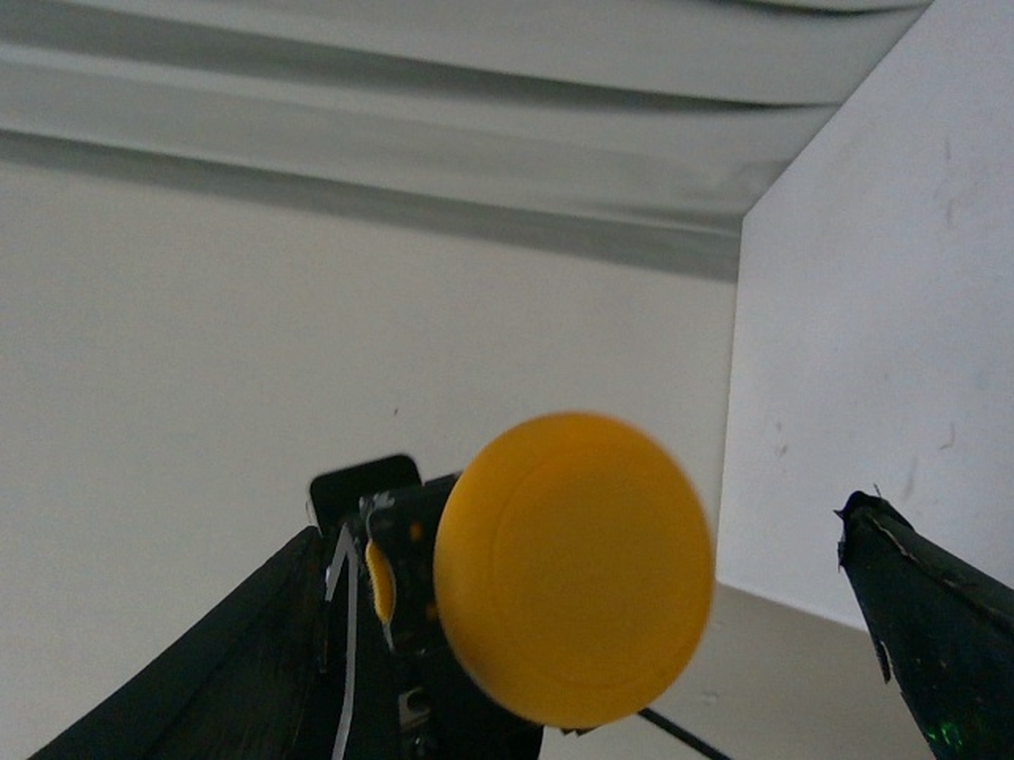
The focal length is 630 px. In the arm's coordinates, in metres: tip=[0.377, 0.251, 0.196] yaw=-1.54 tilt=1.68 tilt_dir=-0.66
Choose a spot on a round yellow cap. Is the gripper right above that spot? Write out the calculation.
Round yellow cap: at (571, 561)
Going straight down, the gripper lands at: (557, 528)
Gap right in the image ≈ -0.003 m
Gap up in the image ≈ -0.020 m
Image right, in the arm's axes = (cos(yaw), sin(yaw)) = (cos(-1.54), sin(-1.54)) = (0.031, -1.000)
Image up, in the arm's axes = (-sin(yaw), cos(yaw)) = (1.000, 0.031)
Move = gap right * image right + gap up * image up = -0.003 * (0.031, -1.000) + (-0.020) * (1.000, 0.031) = (-0.020, 0.002) m
Goal = tip + move = (0.377, 0.251) + (-0.020, 0.002) = (0.357, 0.253) m
Distance to move = sqrt((-0.020)^2 + 0.002^2) = 0.02010 m
Lined up (within 0.02 m)? 0.02010 >= 0.02, so no
